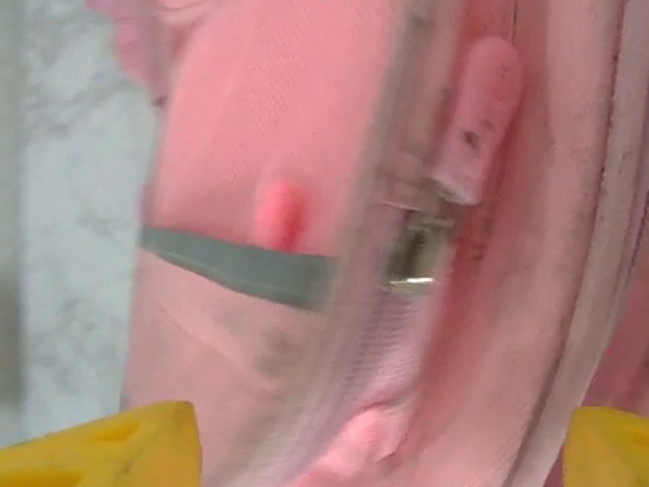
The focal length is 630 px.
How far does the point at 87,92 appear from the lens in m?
0.541

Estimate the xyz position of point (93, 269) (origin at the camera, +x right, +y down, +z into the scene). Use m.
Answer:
(-0.190, 0.020, 0.544)

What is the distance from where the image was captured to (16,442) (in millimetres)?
748

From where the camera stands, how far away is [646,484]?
0.219 ft

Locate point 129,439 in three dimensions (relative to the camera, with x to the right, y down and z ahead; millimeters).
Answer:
(-24, 24, 83)

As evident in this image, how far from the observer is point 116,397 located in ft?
1.711

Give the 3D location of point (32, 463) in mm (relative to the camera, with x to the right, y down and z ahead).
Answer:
(-33, 25, 77)

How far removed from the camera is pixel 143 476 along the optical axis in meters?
0.079

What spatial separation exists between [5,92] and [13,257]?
184mm

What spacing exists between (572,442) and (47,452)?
0.225 feet

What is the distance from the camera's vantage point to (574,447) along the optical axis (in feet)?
0.292

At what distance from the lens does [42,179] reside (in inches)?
24.63

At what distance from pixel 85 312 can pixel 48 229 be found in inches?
4.34

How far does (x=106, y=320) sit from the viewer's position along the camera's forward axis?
0.530 metres

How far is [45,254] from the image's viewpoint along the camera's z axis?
2.047ft
